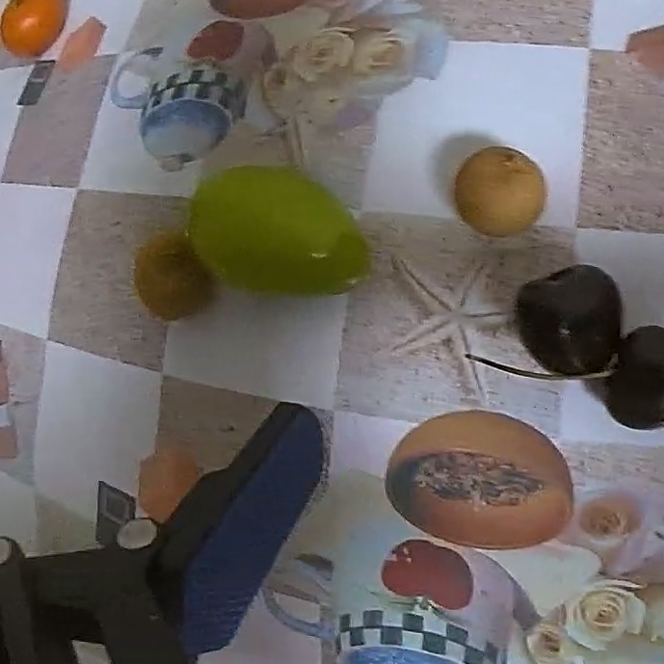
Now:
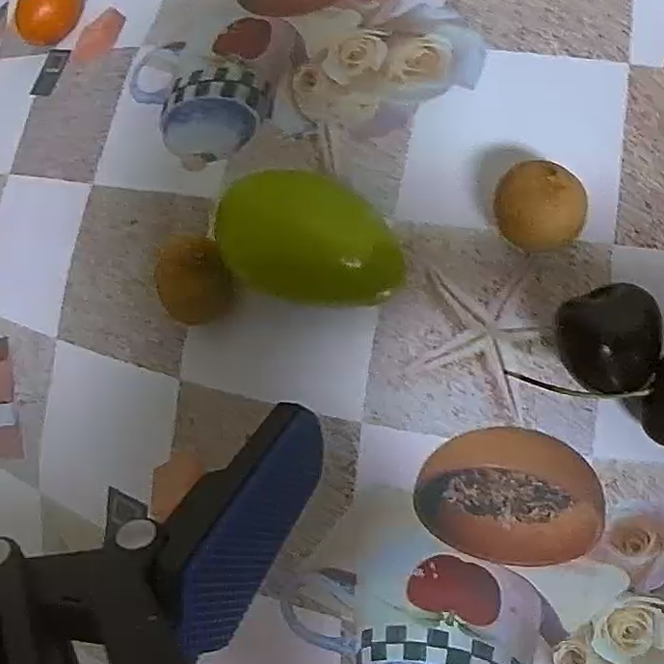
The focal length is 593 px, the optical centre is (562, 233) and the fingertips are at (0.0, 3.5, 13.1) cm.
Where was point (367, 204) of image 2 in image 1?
[334, 196]
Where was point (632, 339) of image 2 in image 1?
[591, 320]
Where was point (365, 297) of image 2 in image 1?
[334, 286]
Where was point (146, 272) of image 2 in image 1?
[130, 271]
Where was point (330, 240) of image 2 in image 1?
[298, 232]
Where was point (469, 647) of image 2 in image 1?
[444, 631]
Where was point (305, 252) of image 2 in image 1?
[275, 245]
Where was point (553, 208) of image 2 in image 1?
[511, 193]
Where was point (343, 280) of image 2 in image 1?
[312, 271]
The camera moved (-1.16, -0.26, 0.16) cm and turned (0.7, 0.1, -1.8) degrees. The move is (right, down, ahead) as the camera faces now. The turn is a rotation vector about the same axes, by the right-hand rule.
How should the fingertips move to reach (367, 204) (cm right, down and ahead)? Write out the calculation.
Same point in image 1: (334, 196)
Lens distortion: too large to triangulate
Depth by eye ≈ 15.6 cm
Right of the camera ≈ -5.3 cm
Down from the camera ≈ -0.8 cm
From the fingertips = (right, down, depth) - fingertips = (-5.3, -0.8, 15.6) - (0.0, 3.5, 13.1) = (-5.3, -4.3, 2.5) cm
If I closed now, would that point be between the fingertips? no
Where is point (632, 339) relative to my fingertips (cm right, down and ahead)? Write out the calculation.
Same point in image 1: (591, 320)
Lens distortion: small
Corrected for the turn = (591, 320) rotated by (-0.7, -0.1, 1.8) degrees = (587, 328)
Disparity in x = 587 - 632 = -45 px
Pixels from centre = 587 - 562 = 25 px
Depth = (focal length · move right - pixels from centre · move ahead) / disparity = (593 · (-1.16) - 25 · 0.16) / (-45) = (-687.88 - 4) / (-45) = -691.88 / (-45) = 15.4 cm
Right of the camera = (x - centre x) · depth / focal length = (632 - 562) · 15.4 / 593 = 1.8 cm
Down from the camera = (y - centre y) · depth / focal length = (339 - 233) · 15.4 / 593 = 2.8 cm
From the fingertips = (right, down, depth) - fingertips = (1.8, 2.8, 15.4) - (0.0, 3.5, 13.1) = (1.8, -0.7, 2.3) cm
If I closed now, would that point be between the fingertips? no
